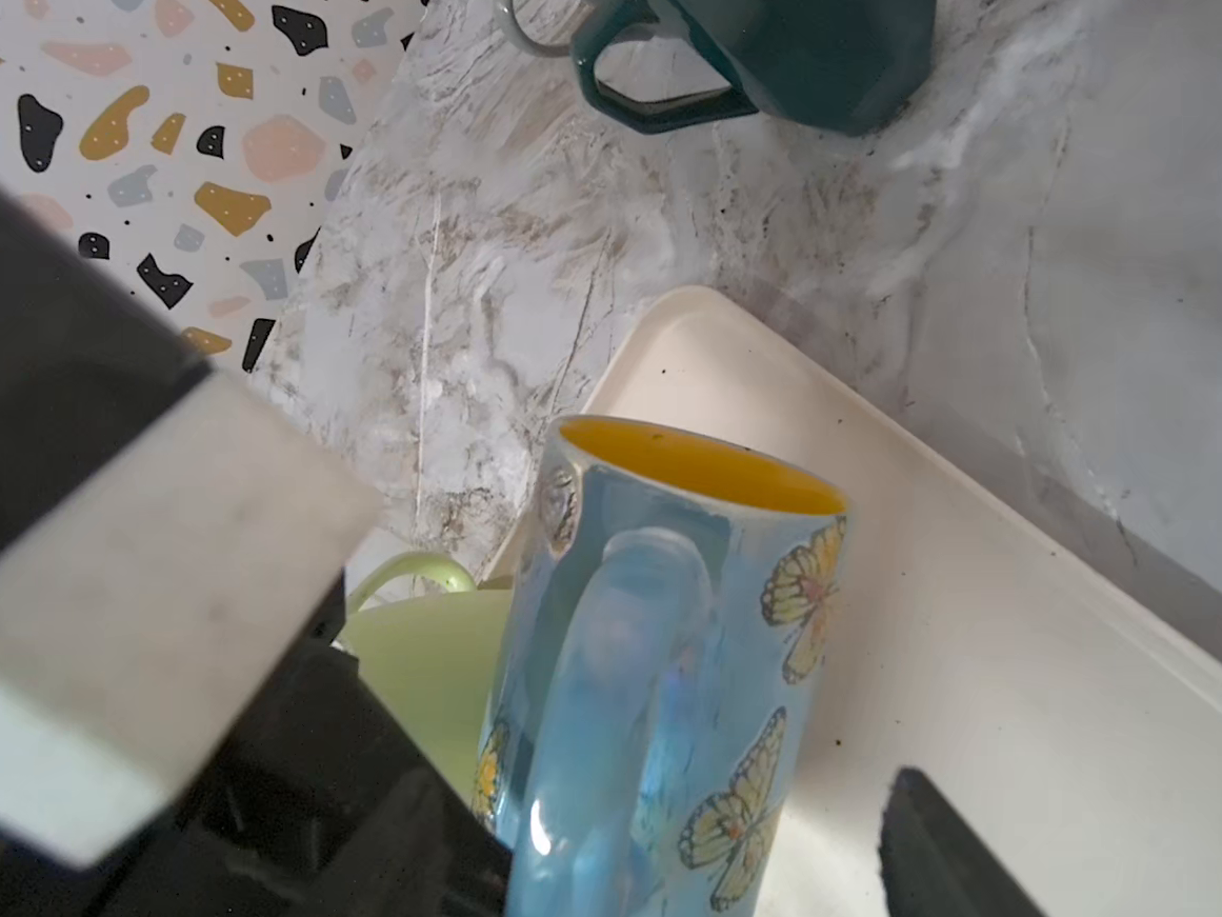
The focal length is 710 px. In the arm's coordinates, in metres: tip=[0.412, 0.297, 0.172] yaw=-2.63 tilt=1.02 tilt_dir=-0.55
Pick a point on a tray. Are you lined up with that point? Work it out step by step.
Tray: at (1158, 802)
Going straight down, the gripper lands at: (977, 748)
Error right in the picture ≈ 0.041 m
Error up in the picture ≈ -0.010 m
Picture right, in the arm's axes = (cos(yaw), sin(yaw)) = (cos(-2.63), sin(-2.63)) = (-0.872, -0.490)
Picture up, in the arm's axes = (-sin(yaw), cos(yaw)) = (0.490, -0.872)
Move = error right * picture right + error up * picture up = 0.041 * (-0.872, -0.490) + (-0.010) * (0.490, -0.872) = (-0.041, -0.011) m
Target = tip + move = (0.412, 0.297) + (-0.041, -0.011) = (0.371, 0.286) m
Distance to move = sqrt((-0.041)^2 + (-0.011)^2) = 0.042 m
Lined up (within 0.02 m)? 0.042 >= 0.02, so no
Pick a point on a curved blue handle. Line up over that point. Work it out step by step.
Curved blue handle: at (646, 605)
Going straight down, the gripper lands at: (977, 748)
Error right in the picture ≈ -0.022 m
Error up in the picture ≈ 0.028 m
Picture right, in the arm's axes = (cos(yaw), sin(yaw)) = (cos(-2.63), sin(-2.63)) = (-0.872, -0.490)
Picture up, in the arm's axes = (-sin(yaw), cos(yaw)) = (0.490, -0.872)
Move = error right * picture right + error up * picture up = -0.022 * (-0.872, -0.490) + 0.028 * (0.490, -0.872) = (0.033, -0.014) m
Target = tip + move = (0.412, 0.297) + (0.033, -0.014) = (0.445, 0.283) m
Distance to move = sqrt(0.033^2 + (-0.014)^2) = 0.036 m
Lined up before moving (within 0.02 m)? 0.036 >= 0.02, so no
